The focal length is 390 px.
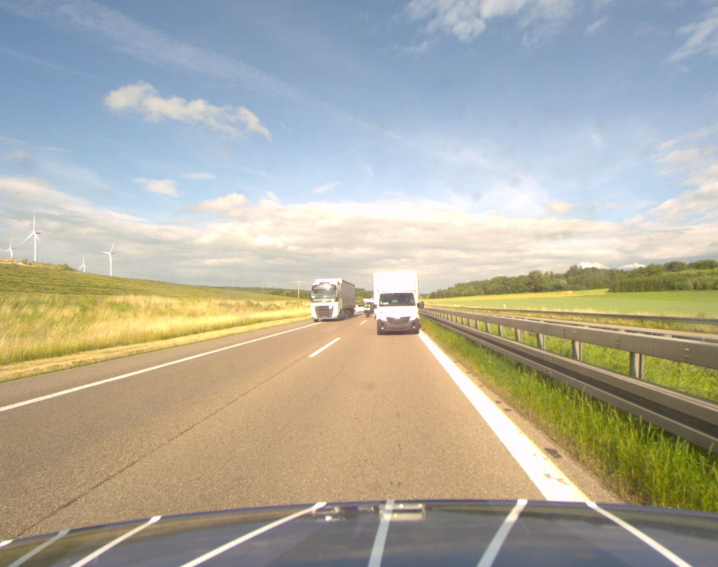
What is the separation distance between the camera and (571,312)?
33693mm

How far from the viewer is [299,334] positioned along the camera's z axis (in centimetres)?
2197

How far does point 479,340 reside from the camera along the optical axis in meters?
9.65

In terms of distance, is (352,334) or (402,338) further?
(352,334)

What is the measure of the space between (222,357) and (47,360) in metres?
6.62

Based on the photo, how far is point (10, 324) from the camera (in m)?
23.4

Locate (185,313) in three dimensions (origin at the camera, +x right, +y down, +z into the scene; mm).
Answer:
(-17316, 3107, 41336)

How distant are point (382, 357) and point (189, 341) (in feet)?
38.4

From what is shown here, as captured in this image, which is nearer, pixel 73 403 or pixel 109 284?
pixel 73 403

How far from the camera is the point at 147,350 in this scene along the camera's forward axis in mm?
16271

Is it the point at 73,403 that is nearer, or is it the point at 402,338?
the point at 73,403

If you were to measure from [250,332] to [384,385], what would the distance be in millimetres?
19019

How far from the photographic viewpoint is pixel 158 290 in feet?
259

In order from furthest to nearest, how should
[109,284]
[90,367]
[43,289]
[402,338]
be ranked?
[109,284] > [43,289] > [402,338] > [90,367]

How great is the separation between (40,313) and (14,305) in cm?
350

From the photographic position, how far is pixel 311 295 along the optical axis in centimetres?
3568

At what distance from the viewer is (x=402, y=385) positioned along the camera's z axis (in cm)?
769

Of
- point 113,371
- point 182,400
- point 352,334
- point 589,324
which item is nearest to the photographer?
point 182,400

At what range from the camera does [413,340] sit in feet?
53.6

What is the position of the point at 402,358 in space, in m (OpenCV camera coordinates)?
(1.36, 2.21, 11.33)

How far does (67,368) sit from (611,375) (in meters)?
14.2

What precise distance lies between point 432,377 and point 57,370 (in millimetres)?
10830

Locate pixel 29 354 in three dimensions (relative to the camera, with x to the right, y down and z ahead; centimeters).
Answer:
(-1125, 249, 1441)
